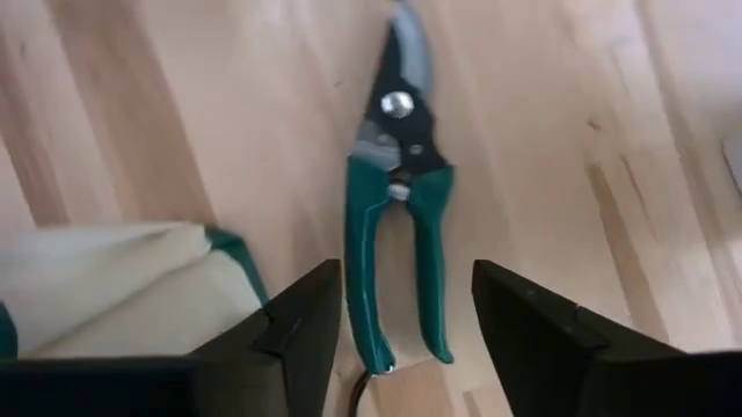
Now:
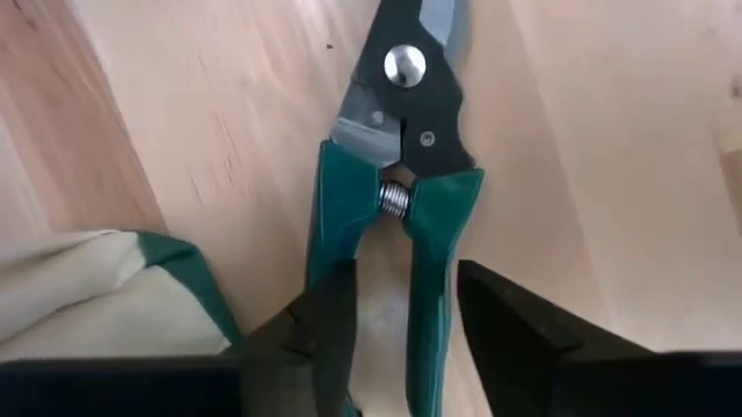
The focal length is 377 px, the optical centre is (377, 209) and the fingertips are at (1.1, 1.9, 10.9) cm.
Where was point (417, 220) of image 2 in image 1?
[415, 203]
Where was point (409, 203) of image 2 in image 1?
[409, 192]
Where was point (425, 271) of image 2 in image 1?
[423, 237]
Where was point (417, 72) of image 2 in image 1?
[406, 108]
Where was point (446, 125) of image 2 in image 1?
[427, 140]
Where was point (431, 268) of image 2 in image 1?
[427, 235]
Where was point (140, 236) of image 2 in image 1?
[205, 228]
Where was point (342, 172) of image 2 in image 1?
[363, 176]
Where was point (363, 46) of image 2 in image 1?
[369, 93]
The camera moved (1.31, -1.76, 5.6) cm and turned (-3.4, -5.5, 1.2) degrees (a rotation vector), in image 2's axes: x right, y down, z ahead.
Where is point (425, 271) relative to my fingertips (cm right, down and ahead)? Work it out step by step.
Match in image 1: (423, 237)
Lens distortion: small
Corrected for the turn = (423, 237) rotated by (3.4, 5.5, -1.2) degrees = (460, 213)
Shift in y = 213 − 271 = -58 px
Pixels from centre = 213 − 209 = 4 px
Depth = (focal length × move down − pixels from centre × move ahead) / shift = (377 × (-1.76) − 4 × 5.6) / (-58) = (-663.52 − 22.4) / (-58) = -685.92 / (-58) = 11.8 cm
Right of the camera = (x − centre x) × depth / focal length = (425 − 377) × 11.8 / 377 = 1.5 cm
Down from the camera = (y − centre y) × depth / focal length = (271 − 209) × 11.8 / 377 = 1.9 cm
Offset = (right, down, depth) − fingertips = (1.5, 1.9, 11.8) − (1.1, 1.9, 10.9) = (0.4, 0.0, 0.9) cm
Between the fingers? maybe
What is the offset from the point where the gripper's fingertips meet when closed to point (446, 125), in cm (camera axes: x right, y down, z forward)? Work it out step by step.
Match in image 1: (427, 140)
Lens distortion: small, but there's too little parallax to triangulate reliably
Depth ≈ 11.0 cm
Right of the camera = (x − centre x) × depth / focal length = (446 − 377) × 11.0 / 377 = 2.0 cm
Down from the camera = (y − centre y) × depth / focal length = (125 − 209) × 11.0 / 377 = -2.5 cm
Offset = (right, down, depth) − fingertips = (2.0, -2.5, 11.0) − (1.1, 1.9, 10.9) = (0.9, -4.4, 0.1) cm
Between the fingers? no
